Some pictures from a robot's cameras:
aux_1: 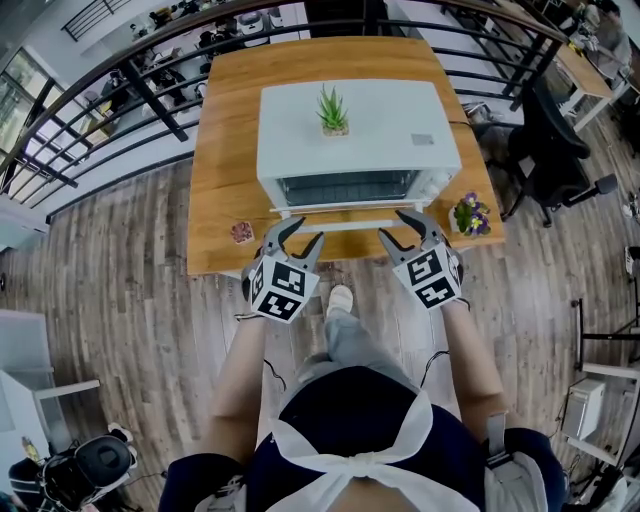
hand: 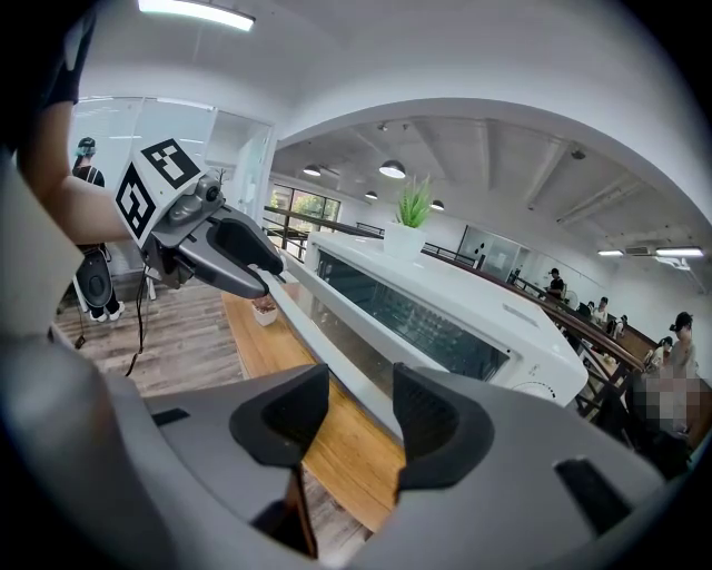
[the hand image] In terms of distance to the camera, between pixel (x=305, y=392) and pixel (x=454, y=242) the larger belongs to pixel (x=454, y=242).
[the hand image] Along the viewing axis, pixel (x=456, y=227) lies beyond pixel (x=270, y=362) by 471.6 cm.
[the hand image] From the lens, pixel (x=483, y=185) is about 385.9 cm away.
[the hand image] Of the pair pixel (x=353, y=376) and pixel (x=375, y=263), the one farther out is pixel (x=375, y=263).
